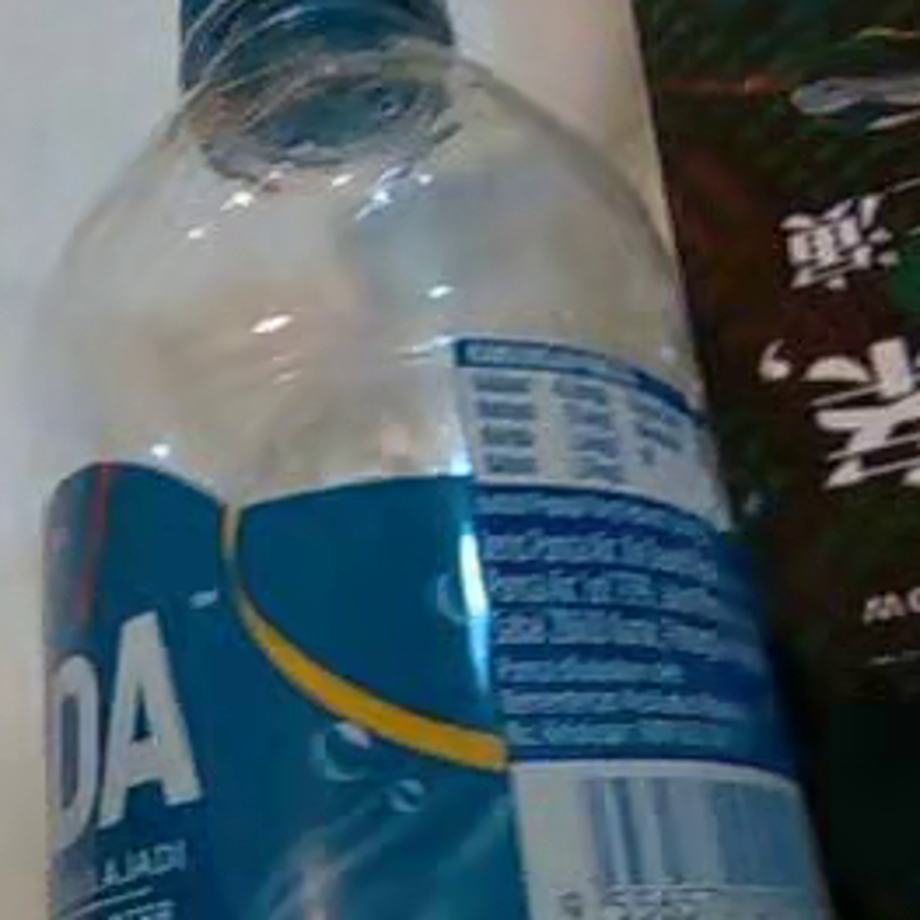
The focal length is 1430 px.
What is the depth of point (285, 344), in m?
0.111
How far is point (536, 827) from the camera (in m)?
0.089
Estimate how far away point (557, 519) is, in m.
0.099
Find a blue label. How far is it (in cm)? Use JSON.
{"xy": [435, 722], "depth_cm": 9.2}
